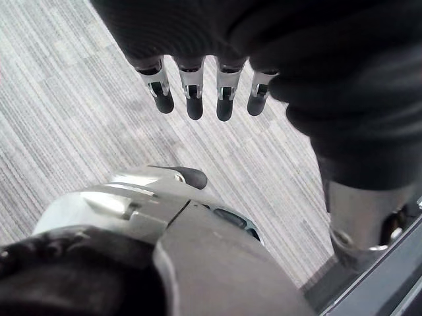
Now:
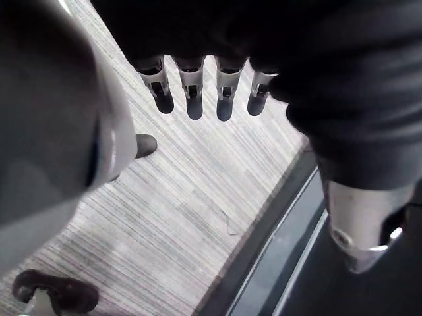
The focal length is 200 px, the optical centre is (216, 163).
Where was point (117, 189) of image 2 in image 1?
hidden
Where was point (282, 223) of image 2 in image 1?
[342, 301]
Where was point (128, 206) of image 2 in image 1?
hidden
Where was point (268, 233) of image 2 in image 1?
[321, 309]
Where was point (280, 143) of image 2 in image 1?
hidden
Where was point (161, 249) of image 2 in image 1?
hidden
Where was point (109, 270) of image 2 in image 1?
hidden
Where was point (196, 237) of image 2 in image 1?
hidden
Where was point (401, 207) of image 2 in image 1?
on the gripper
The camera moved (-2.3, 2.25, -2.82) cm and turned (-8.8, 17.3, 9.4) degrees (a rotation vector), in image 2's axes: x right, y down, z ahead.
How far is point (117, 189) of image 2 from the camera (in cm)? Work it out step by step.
In image 1: hidden, so can't triangulate
Depth by eye: about 52.8 cm
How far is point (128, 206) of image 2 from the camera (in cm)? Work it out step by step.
In image 1: hidden, so can't triangulate
Depth by eye: about 53.9 cm
